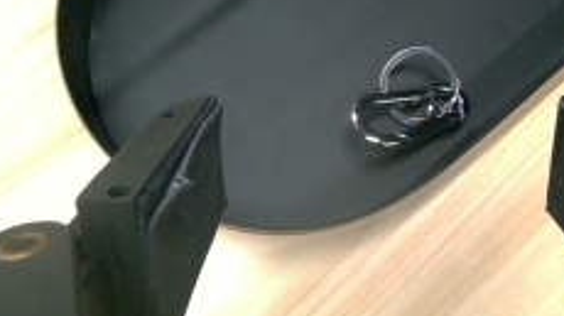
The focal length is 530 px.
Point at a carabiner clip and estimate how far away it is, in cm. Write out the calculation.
Pixel: (405, 109)
Endpoints: (380, 82), (448, 131)
Size in pixels = sqrt((448 - 380)**2 + (131 - 82)**2) = 84 px
True size ~ 3.3 cm
Depth = focal length * true size / size in pixels = 530 * 3.3 / 84 = 20.8 cm
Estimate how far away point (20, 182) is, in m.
0.186
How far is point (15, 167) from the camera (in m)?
0.187
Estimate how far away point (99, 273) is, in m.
0.070
